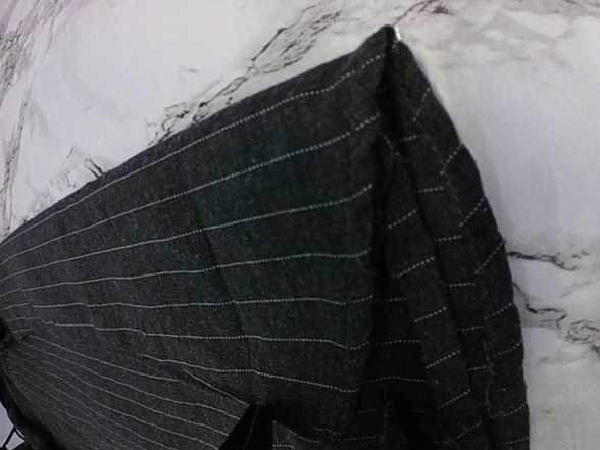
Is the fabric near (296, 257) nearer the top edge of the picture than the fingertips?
Yes.
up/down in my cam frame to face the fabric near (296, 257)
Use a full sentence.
In the camera picture, the vertical way to aim at the fabric near (296, 257) is up.
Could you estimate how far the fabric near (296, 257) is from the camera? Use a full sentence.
The fabric near (296, 257) lies at roughly 87 millimeters from the camera.
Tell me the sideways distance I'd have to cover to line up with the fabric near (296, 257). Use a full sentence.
The sideways correction needed to align the end effector with the fabric near (296, 257) is 6 millimeters left.
